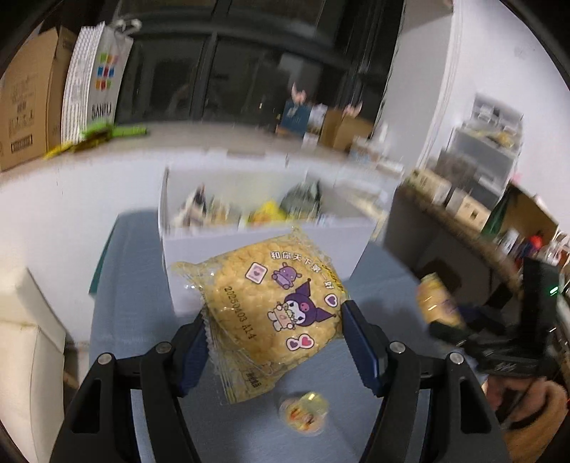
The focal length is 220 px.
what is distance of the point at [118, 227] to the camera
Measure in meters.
About 0.338 meters.

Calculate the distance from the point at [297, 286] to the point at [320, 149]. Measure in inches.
About 27.3 inches.

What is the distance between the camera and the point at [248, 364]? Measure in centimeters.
About 9.0 centimeters.

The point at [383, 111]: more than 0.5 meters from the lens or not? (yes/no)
Yes.

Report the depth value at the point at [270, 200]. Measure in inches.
About 17.4 inches.

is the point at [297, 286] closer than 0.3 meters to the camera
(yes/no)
Yes.

